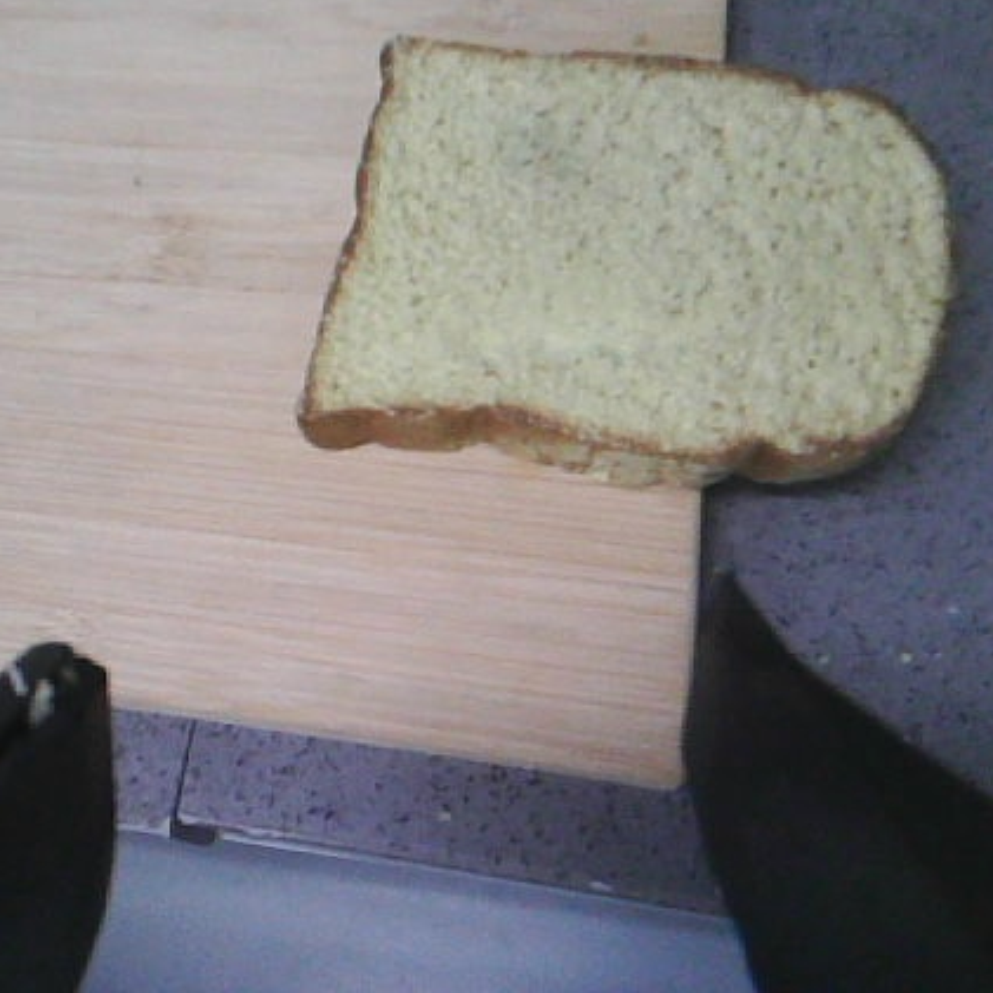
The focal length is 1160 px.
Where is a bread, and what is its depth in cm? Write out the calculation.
Location: (635, 272)
Edge pixels: (351, 234), (945, 308)
Apparent span = sqrt((945 - 351)^2 + (308 - 234)^2) = 599 px
Physical span: about 13.7 cm
Depth = focal length * physical span / apparent span = 1160 * 13.7 / 599 = 26.5 cm
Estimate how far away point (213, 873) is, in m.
0.267
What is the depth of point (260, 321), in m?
0.304
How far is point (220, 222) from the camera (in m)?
0.318
